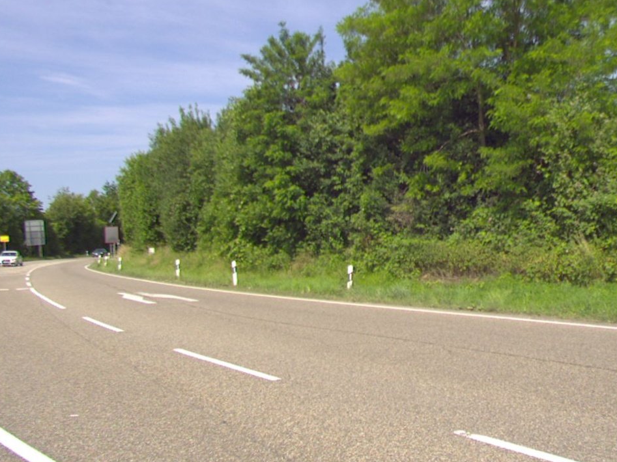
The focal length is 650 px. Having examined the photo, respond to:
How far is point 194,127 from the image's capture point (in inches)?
1738

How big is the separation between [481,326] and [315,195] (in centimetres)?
1518

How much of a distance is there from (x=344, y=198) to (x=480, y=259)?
7.38 m

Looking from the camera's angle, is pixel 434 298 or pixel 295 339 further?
pixel 434 298

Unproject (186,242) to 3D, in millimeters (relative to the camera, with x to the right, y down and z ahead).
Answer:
(-7785, 736, 43752)

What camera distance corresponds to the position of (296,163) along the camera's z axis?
87.2ft

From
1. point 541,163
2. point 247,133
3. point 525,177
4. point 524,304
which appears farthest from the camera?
point 247,133

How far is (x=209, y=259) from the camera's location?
122 ft

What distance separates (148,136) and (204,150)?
10541mm

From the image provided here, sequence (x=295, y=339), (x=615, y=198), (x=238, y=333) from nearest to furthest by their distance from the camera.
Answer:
(x=295, y=339), (x=238, y=333), (x=615, y=198)

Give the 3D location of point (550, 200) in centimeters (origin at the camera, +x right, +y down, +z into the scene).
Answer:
(715, -87, 1849)

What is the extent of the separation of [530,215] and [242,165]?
16.1 metres

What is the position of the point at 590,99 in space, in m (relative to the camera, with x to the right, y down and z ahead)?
(8.03, -3.65, 17.70)

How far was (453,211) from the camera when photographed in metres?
21.0

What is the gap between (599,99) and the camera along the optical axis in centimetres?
1748

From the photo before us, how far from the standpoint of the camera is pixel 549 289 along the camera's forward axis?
596 inches

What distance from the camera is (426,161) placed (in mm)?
19278

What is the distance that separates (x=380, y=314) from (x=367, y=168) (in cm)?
1039

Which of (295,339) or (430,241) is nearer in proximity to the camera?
(295,339)

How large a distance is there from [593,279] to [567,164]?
3.37m

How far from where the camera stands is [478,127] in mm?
21992

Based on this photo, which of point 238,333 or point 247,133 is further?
point 247,133

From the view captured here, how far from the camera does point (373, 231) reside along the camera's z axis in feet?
73.8
